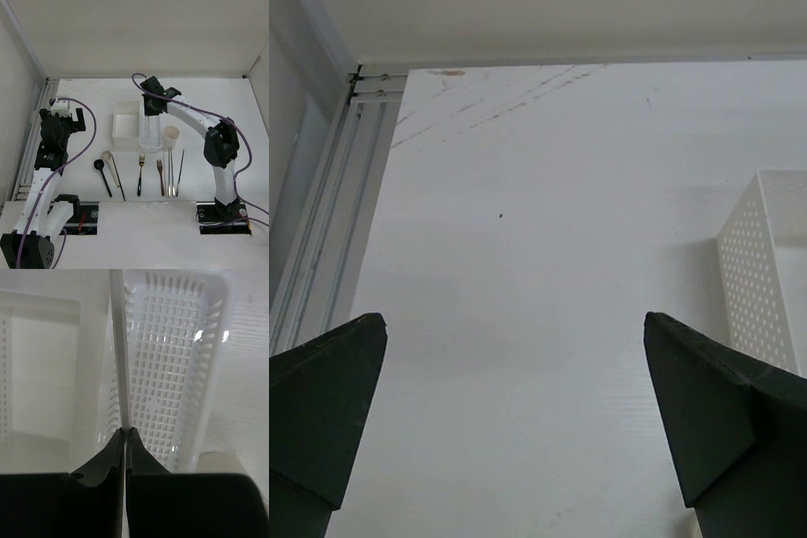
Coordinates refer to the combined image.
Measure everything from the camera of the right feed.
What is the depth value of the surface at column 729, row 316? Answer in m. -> approx. 0.375 m
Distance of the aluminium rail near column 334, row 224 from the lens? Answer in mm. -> approx. 464 mm
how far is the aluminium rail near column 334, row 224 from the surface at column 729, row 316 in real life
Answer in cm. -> approx. 40.1 cm
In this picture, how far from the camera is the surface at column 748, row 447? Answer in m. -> approx. 0.078 m
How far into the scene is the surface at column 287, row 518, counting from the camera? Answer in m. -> approx. 0.087 m
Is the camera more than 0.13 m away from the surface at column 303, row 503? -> no
